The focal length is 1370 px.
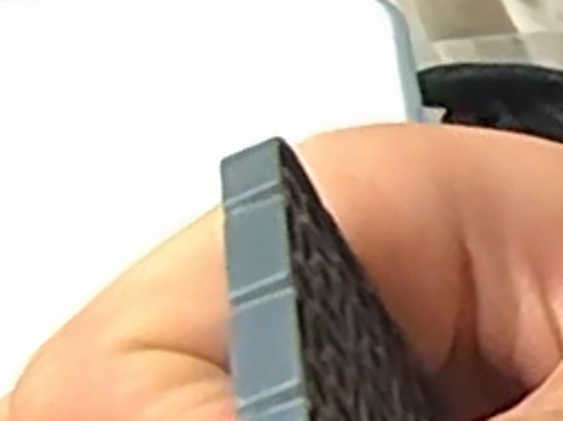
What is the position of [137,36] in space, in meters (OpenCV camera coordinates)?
(-0.043, -0.053, 0.415)

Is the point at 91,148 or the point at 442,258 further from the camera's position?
the point at 91,148

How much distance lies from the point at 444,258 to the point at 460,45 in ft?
4.587

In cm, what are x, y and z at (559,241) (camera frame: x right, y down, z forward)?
(3.2, 0.4, 15.8)

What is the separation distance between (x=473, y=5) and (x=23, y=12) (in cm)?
124.1

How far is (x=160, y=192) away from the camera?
0.487m

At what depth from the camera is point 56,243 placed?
507 mm

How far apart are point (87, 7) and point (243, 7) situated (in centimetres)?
4.6

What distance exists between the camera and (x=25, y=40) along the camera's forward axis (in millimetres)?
415

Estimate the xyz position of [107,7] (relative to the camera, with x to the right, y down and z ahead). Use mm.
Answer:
(-51, -59, 401)

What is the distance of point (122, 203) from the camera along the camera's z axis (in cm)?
49.1

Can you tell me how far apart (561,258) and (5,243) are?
0.373 metres

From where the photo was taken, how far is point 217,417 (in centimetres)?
12.8

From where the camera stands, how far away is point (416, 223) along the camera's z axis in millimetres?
150

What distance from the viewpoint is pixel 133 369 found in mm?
131

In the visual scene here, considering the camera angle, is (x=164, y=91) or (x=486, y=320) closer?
(x=486, y=320)

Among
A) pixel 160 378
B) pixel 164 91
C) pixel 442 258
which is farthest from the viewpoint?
pixel 164 91

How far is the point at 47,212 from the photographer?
0.495m

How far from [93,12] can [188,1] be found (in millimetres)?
29

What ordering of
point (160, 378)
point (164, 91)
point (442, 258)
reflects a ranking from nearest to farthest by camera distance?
point (160, 378) < point (442, 258) < point (164, 91)

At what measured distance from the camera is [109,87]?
0.440m

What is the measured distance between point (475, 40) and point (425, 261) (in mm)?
1418
